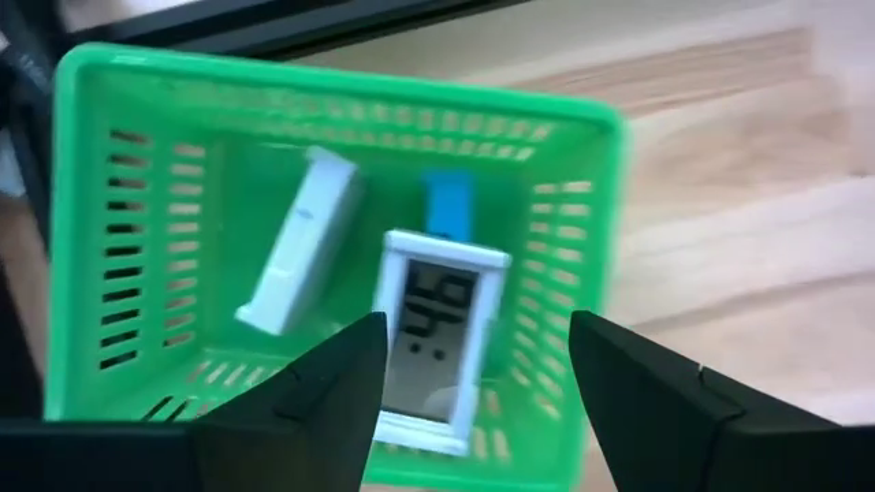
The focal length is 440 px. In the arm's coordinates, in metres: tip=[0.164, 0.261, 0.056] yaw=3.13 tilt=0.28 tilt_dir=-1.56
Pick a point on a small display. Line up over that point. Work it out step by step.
Small display: pixel (436, 335)
Going straight down, the gripper lands at: (477, 313)
Offset right in the image ≈ -0.012 m
Offset up in the image ≈ -0.007 m
Image right, in the arm's axes = (cos(yaw), sin(yaw)) = (cos(3.13), sin(3.13)) = (-1.000, 0.012)
Image up, in the arm's axes = (-sin(yaw), cos(yaw)) = (-0.012, -1.000)
Move = offset right × image right + offset up × image up = -0.012 × (-1.000, 0.012) + (-0.007) × (-0.012, -1.000) = (0.012, 0.007) m
New position = tip + move = (0.164, 0.261) + (0.012, 0.007) = (0.176, 0.268) m
Length of the move = √(0.012² + 0.007²) = 0.014 m
Already lined up (within 0.02 m)? 0.014 < 0.02, so yes
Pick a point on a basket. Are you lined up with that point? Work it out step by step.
Basket: pixel (342, 82)
Going straight down, the gripper lands at: (477, 313)
Offset right in the image ≈ -0.036 m
Offset up in the image ≈ 0.063 m
Image right, in the arm's axes = (cos(yaw), sin(yaw)) = (cos(3.13), sin(3.13)) = (-1.000, 0.012)
Image up, in the arm's axes = (-sin(yaw), cos(yaw)) = (-0.012, -1.000)
Move = offset right × image right + offset up × image up = -0.036 × (-1.000, 0.012) + 0.063 × (-0.012, -1.000) = (0.035, -0.063) m
New position = tip + move = (0.164, 0.261) + (0.035, -0.063) = (0.199, 0.198) m
Length of the move = √(0.035² + (-0.063)²) = 0.072 m
Lined up (within 0.02 m)? 0.072 ≥ 0.02, so no
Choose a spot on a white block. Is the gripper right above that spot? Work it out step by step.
White block: pixel (297, 245)
Going straight down, the gripper lands at: (477, 313)
Offset right in the image ≈ -0.056 m
Offset up in the image ≈ 0.018 m
Image right, in the arm's axes = (cos(yaw), sin(yaw)) = (cos(3.13), sin(3.13)) = (-1.000, 0.012)
Image up, in the arm's axes = (-sin(yaw), cos(yaw)) = (-0.012, -1.000)
Move = offset right × image right + offset up × image up = -0.056 × (-1.000, 0.012) + 0.018 × (-0.012, -1.000) = (0.056, -0.019) m
New position = tip + move = (0.164, 0.261) + (0.056, -0.019) = (0.220, 0.242) m
Length of the move = √(0.056² + (-0.019)²) = 0.059 m
Lined up (within 0.02 m)? 0.059 ≥ 0.02, so no
